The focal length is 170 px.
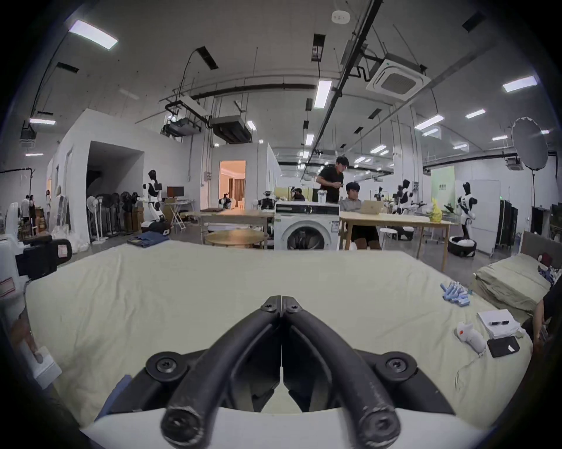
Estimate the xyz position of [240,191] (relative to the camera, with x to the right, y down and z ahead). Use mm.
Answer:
(-1695, -1396, 6701)

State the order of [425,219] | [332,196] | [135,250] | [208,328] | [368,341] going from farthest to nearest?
1. [332,196]
2. [425,219]
3. [135,250]
4. [208,328]
5. [368,341]

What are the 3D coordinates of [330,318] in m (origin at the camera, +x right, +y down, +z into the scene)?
(0.135, 0.258, 0.400)

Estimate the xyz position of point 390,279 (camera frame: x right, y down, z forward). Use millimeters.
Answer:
(478, 238, 598)

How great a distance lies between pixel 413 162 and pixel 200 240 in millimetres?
7554

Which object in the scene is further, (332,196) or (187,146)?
(187,146)

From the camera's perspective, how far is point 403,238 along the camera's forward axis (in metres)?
3.450

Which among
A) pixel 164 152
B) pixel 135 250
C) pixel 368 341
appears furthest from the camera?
pixel 164 152

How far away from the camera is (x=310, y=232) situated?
151.4 centimetres

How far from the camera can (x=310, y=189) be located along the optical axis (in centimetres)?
787.6

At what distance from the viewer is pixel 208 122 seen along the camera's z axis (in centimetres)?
481.8

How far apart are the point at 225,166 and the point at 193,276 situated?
6.730 meters

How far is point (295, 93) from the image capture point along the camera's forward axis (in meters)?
5.264

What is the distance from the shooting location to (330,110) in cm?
404.6

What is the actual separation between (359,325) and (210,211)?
5.612ft

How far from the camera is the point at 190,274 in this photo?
2.015 feet

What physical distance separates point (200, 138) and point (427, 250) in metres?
7.775

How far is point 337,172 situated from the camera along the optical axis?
241.3 cm

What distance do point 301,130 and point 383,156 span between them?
4.529 meters

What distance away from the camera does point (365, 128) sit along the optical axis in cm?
736.9

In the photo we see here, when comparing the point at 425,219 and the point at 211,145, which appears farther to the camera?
the point at 211,145

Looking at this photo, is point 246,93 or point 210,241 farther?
point 246,93

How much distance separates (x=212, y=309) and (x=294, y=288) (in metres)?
0.293
